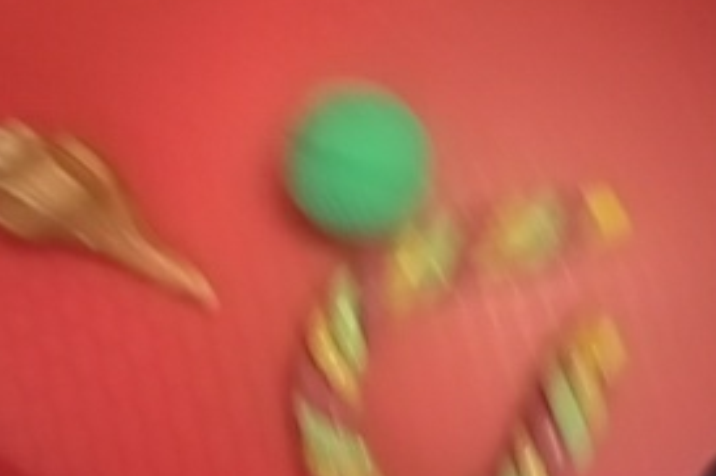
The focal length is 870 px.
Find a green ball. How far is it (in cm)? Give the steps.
Pixel: (361, 155)
Edges: (358, 87), (358, 236)
Apparent span = 236 - 87 = 149 px
Real span ≈ 3.9 cm
Depth = focal length · real span / apparent span = 870 · 3.9 / 149 = 22.8 cm
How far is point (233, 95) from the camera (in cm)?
25.4
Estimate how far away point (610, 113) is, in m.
0.255
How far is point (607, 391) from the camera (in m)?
0.243
